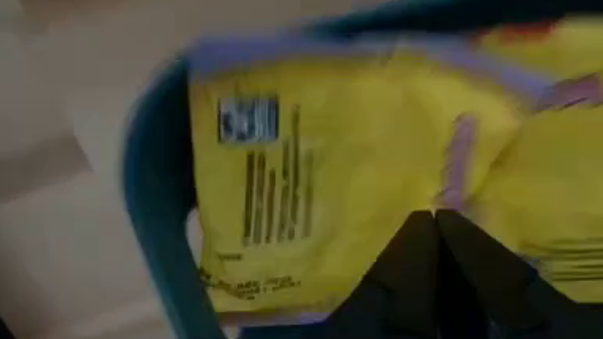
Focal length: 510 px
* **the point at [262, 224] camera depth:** 123 millimetres
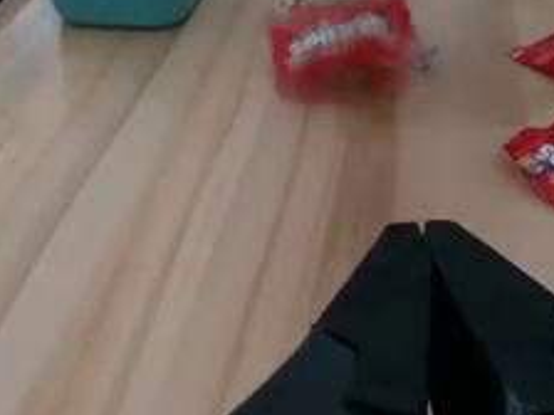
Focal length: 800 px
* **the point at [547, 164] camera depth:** 366 millimetres
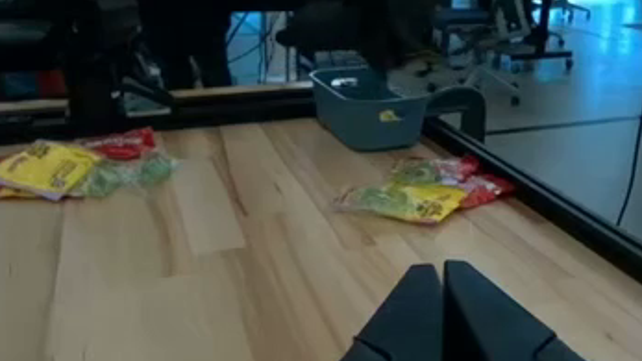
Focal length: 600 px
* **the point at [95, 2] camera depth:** 644 millimetres
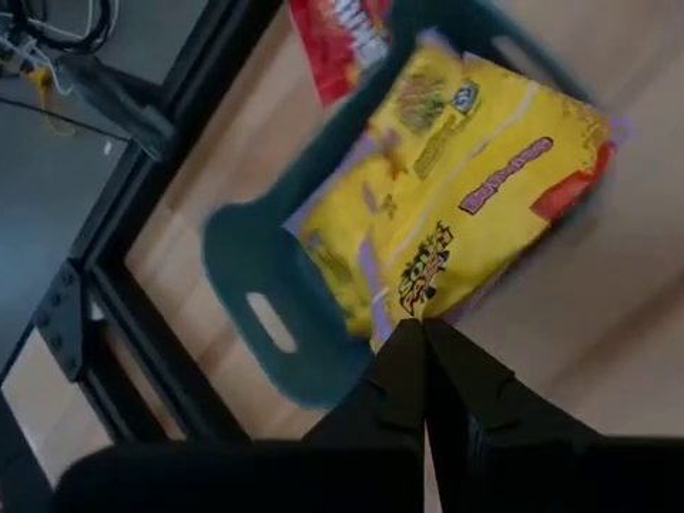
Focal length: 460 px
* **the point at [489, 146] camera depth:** 147 millimetres
